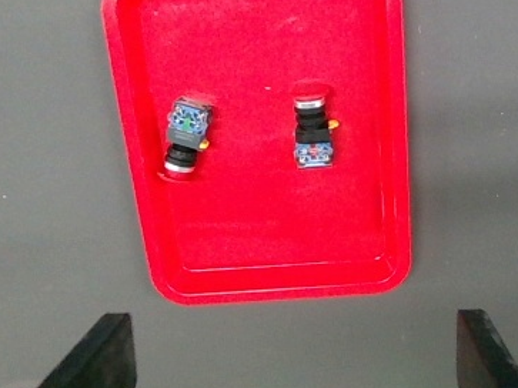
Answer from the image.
to point at the tray seen at (257, 33) how must the gripper move in left right and up down
Answer in a sentence. Answer: Go 6.0 cm left and 12.9 cm up.
From the camera, how far is the tray seen at (257, 33)? Tell me briefly. Answer: Roughly 51.4 cm.
